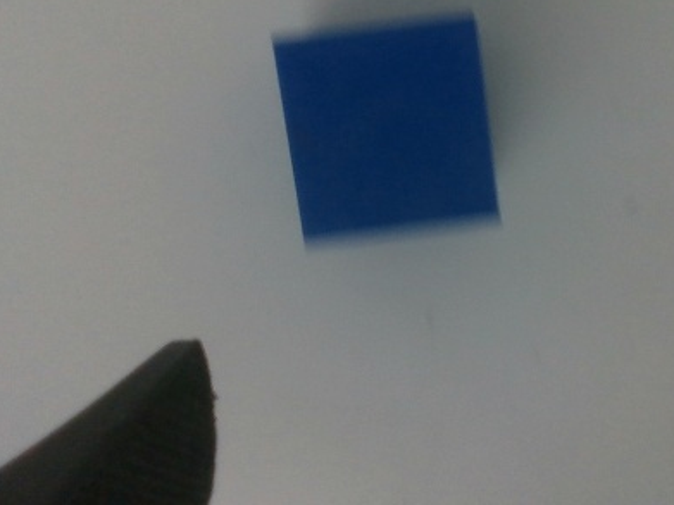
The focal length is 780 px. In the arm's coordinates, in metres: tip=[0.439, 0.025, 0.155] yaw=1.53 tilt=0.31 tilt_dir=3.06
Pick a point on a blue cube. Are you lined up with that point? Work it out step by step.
Blue cube: at (383, 85)
Spot straight below the gripper: (444, 258)
Error right in the image ≈ -0.014 m
Error up in the image ≈ 0.051 m
Image right, in the arm's axes = (cos(yaw), sin(yaw)) = (cos(1.53), sin(1.53)) = (0.041, 0.999)
Image up, in the arm's axes = (-sin(yaw), cos(yaw)) = (-0.999, 0.041)
Move = error right × image right + error up × image up = -0.014 × (0.041, 0.999) + 0.051 × (-0.999, 0.041) = (-0.052, -0.012) m
New position = tip + move = (0.439, 0.025) + (-0.052, -0.012) = (0.387, 0.013) m
Length of the move = √((-0.052)² + (-0.012)²) = 0.053 m
Lined up (within 0.02 m)? 0.053 ≥ 0.02, so no
